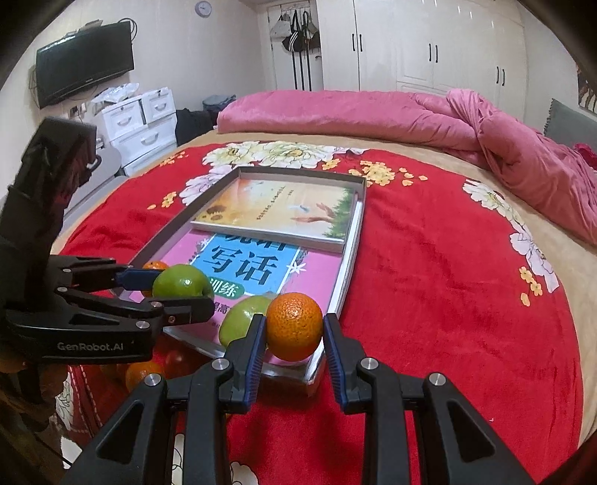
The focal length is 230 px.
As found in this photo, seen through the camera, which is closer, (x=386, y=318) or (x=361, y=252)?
(x=386, y=318)

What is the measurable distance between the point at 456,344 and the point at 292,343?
6.02 inches

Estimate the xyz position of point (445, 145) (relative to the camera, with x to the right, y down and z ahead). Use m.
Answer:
(0.454, -0.352, 0.522)

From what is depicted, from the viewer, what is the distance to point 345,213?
0.29 meters

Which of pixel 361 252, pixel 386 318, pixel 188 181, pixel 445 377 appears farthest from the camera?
pixel 188 181

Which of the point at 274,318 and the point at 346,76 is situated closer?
the point at 274,318

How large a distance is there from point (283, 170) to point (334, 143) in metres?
0.28

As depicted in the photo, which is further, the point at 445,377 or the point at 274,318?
the point at 274,318

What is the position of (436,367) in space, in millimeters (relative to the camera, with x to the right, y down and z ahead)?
(111, 85, 142)

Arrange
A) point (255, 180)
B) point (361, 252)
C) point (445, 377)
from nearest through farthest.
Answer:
point (445, 377), point (361, 252), point (255, 180)

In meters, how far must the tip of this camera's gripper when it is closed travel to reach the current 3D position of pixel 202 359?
0.09

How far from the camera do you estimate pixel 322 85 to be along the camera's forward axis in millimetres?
2462

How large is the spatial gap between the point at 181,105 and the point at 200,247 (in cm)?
216.4

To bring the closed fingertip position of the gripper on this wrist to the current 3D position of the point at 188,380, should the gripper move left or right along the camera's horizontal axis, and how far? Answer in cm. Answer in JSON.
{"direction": "left", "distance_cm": 4.1}

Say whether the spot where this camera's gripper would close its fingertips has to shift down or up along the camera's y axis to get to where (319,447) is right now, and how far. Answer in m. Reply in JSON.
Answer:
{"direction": "down", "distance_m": 0.087}

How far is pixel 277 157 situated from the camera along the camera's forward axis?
45.6 cm

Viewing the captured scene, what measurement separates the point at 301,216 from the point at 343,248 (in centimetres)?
7.5

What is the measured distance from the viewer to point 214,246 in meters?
0.27

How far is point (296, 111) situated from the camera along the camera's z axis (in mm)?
635

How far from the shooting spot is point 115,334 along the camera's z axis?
2.81 inches

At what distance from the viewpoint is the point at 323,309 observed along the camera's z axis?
0.645 feet

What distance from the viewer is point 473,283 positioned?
0.622ft

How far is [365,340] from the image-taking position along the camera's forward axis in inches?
6.69

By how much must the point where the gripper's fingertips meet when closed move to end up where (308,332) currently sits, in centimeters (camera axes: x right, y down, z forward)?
(0.5, -0.1, -2.0)

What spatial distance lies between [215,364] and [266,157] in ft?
1.52

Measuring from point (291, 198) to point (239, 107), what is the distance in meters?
0.66

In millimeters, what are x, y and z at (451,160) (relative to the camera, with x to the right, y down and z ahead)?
(429, -277, 481)
